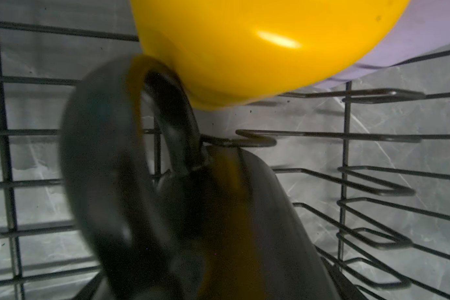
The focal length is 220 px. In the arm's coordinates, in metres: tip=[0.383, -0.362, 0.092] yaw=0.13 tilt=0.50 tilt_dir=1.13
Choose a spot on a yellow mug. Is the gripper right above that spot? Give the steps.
Yellow mug: pixel (296, 28)
Where the gripper would land: (189, 212)
Offset right in the picture ≈ 0.003 m
Offset up in the picture ≈ 0.075 m
Picture right, in the arm's axes = (cos(yaw), sin(yaw)) = (cos(0.13), sin(0.13)) = (0.992, 0.130)
Picture up, in the arm's axes = (-sin(yaw), cos(yaw)) = (-0.130, 0.992)
Move = offset right * picture right + offset up * picture up = 0.003 * (0.992, 0.130) + 0.075 * (-0.130, 0.992) = (-0.007, 0.075) m
Goal = tip + move = (0.383, -0.362) + (-0.007, 0.075) = (0.376, -0.287) m
Distance to move = sqrt((-0.007)^2 + 0.075^2) = 0.075 m
Lined up (within 0.02 m)? 0.075 >= 0.02, so no
